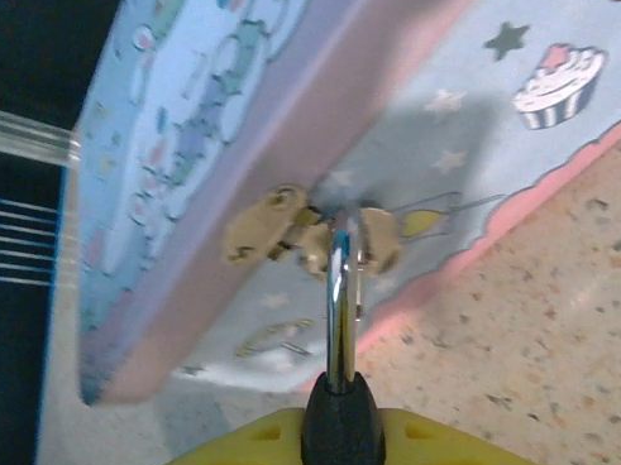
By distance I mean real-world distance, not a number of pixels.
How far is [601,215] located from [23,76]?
2.380 ft

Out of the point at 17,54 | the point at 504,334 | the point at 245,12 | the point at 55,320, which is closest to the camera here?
the point at 245,12

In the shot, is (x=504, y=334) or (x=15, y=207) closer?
(x=504, y=334)

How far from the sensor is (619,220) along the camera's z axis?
102 millimetres

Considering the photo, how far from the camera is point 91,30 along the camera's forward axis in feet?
1.978

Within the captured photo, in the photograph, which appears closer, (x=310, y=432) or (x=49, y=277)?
(x=310, y=432)

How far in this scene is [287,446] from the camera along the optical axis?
75 mm

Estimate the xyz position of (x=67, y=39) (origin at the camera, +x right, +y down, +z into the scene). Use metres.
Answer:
(-0.287, -0.228, 0.612)

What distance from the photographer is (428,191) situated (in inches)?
4.11

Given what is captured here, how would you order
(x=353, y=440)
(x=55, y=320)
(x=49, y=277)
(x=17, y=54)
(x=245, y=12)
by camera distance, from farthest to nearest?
(x=49, y=277) → (x=17, y=54) → (x=55, y=320) → (x=245, y=12) → (x=353, y=440)

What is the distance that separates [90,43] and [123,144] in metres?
0.554

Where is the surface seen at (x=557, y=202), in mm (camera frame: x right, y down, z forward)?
(58, -7, 114)

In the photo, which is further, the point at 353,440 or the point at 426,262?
the point at 426,262

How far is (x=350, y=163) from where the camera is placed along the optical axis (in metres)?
0.093

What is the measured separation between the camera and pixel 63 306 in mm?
554

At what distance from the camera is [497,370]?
0.117 m

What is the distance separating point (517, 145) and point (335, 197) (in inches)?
1.52

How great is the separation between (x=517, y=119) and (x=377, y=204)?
3.2 centimetres

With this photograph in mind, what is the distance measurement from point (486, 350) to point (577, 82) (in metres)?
0.066

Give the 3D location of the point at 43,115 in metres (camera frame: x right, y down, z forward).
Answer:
(-0.375, -0.164, 0.723)

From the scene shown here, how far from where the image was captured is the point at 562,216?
112mm

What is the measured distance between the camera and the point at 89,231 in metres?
0.162

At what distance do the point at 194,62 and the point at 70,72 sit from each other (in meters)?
0.636
